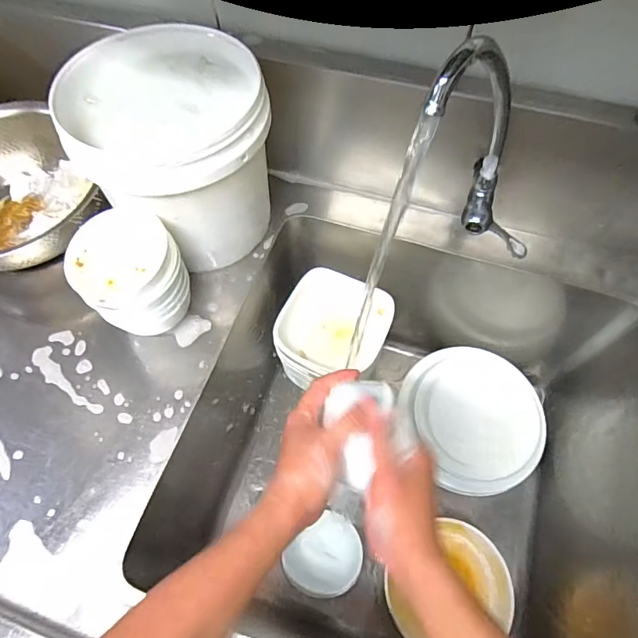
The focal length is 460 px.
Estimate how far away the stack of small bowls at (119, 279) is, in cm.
51.9
